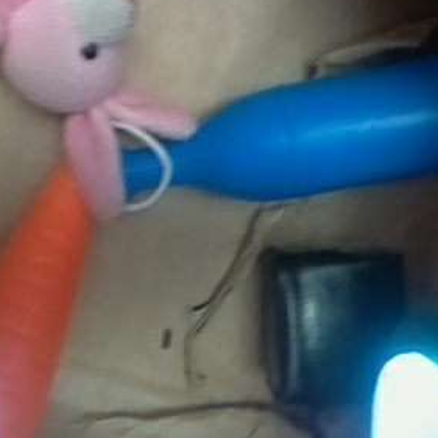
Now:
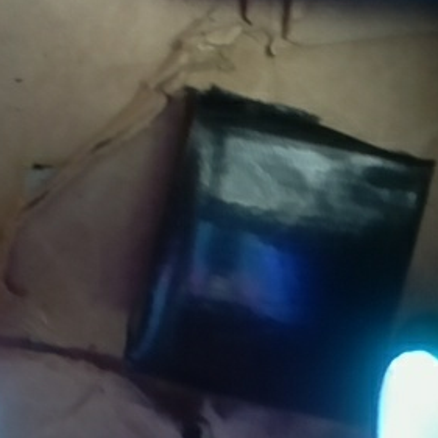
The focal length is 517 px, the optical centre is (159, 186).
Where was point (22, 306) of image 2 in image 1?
[204, 385]
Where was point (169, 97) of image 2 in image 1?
[257, 256]
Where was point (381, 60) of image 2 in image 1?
[364, 198]
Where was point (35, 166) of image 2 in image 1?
[193, 308]
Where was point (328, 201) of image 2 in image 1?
[354, 294]
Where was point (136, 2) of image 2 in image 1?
[223, 210]
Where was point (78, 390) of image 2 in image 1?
[250, 424]
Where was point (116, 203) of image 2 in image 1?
[241, 314]
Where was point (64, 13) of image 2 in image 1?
[188, 228]
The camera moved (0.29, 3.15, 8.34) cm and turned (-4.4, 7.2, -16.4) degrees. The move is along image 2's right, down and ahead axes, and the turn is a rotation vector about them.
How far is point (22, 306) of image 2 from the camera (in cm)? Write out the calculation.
In image 1: (204, 385)
Lens distortion: small
Corrected for the turn = (204, 385) rotated by (4.4, -7.2, 16.4) degrees = (88, 337)
Disparity in x = 88 − 22 = 66 px
Pixels from centre = 88 − 159 = -71 px
Depth = (focal length × move right − pixels from centre × move ahead) / disparity = (517 × 0.29 − (-71) × 8.34) / 66 = (149.93 − (-592.14)) / 66 = 742.07 / 66 = 11.2 cm
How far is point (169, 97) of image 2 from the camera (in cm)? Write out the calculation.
In image 1: (257, 256)
Lens distortion: small
Corrected for the turn = (257, 256) rotated by (4.4, -7.2, 16.4) degrees = (174, 231)
Disparity in y = 231 − 97 = 134 px
Pixels from centre = 231 − 186 = 45 px
Depth = (focal length × move down − pixels from centre × move ahead) / disparity = (517 × 3.15 − 45 × 8.34) / 134 = (1628.55 − 375.3) / 134 = 1253.25 / 134 = 9.4 cm
